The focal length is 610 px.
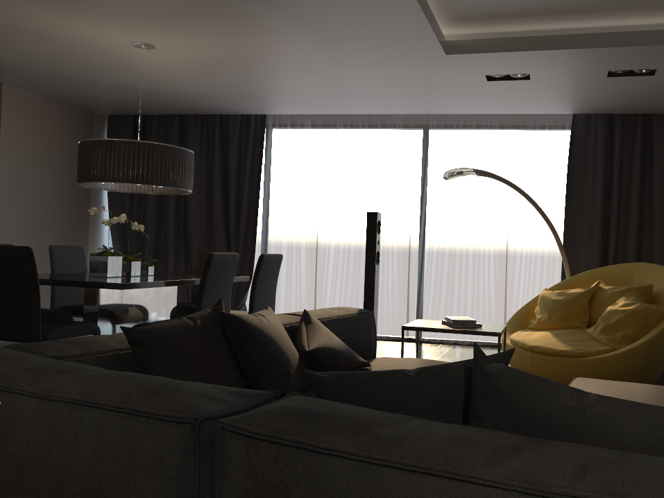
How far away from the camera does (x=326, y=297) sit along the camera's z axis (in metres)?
7.14

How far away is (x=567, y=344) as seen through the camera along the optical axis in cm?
420

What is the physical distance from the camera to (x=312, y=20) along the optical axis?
13.1 feet

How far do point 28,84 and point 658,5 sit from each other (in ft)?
18.4

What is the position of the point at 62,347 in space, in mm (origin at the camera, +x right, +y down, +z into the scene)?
(-819, 302, 1974)

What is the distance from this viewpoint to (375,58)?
468 cm

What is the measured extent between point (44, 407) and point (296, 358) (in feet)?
3.85

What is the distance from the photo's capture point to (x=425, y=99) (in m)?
5.82

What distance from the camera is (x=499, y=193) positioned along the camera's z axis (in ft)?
21.9

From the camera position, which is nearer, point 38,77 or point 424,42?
point 424,42

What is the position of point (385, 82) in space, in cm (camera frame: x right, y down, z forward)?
(47, -146, 533)

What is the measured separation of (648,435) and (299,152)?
6486 millimetres

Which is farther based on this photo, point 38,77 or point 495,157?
point 495,157

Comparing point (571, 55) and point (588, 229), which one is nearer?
point (571, 55)

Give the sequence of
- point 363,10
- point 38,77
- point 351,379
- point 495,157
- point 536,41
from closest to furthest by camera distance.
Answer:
point 351,379, point 363,10, point 536,41, point 38,77, point 495,157

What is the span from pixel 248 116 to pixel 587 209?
3980 millimetres

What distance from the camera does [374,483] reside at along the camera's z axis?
995 mm

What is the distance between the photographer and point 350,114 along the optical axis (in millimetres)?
7150

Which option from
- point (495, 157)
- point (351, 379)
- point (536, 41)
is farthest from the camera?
point (495, 157)

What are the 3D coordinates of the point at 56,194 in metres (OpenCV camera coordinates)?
(-2.96, -0.59, 6.95)

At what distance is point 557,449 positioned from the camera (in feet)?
3.18

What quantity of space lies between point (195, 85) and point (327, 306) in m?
2.83

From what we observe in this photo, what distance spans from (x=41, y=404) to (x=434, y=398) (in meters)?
0.86
